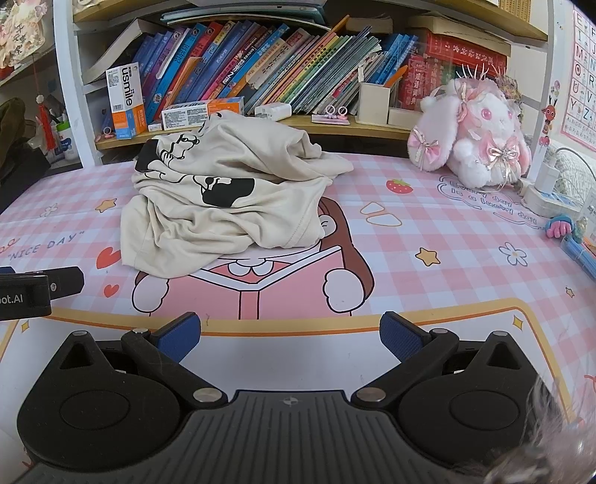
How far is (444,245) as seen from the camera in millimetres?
256

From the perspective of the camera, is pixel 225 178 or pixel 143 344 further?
pixel 225 178

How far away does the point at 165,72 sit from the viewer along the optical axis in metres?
0.419

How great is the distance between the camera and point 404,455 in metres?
0.036

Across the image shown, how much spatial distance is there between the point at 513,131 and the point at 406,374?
480mm

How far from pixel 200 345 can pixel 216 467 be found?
153 mm

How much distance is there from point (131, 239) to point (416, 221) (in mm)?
302

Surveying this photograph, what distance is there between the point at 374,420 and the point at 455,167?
0.427 meters

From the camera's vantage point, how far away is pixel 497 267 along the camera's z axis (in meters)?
0.231

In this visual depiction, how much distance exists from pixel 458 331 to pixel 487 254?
0.394ft

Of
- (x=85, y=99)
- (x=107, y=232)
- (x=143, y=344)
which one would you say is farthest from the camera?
(x=85, y=99)

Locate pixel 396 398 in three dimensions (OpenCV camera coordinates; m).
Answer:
(0.025, 0.035, 0.055)

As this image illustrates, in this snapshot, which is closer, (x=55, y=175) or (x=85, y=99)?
(x=85, y=99)

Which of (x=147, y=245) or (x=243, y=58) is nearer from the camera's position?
(x=147, y=245)

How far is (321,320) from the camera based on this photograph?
19.4cm

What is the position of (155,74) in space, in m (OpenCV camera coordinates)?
(-0.259, -0.339, 0.419)

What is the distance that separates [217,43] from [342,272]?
0.458m

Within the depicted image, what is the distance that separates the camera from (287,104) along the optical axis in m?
0.446

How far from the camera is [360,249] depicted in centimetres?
25.3

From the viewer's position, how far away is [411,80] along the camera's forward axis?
40.5 centimetres

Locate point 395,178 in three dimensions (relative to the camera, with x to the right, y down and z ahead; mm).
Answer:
(153, -98, 367)

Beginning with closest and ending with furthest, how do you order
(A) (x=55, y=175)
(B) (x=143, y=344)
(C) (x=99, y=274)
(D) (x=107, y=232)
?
(B) (x=143, y=344), (C) (x=99, y=274), (D) (x=107, y=232), (A) (x=55, y=175)

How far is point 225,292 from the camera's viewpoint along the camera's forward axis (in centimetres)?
21.5
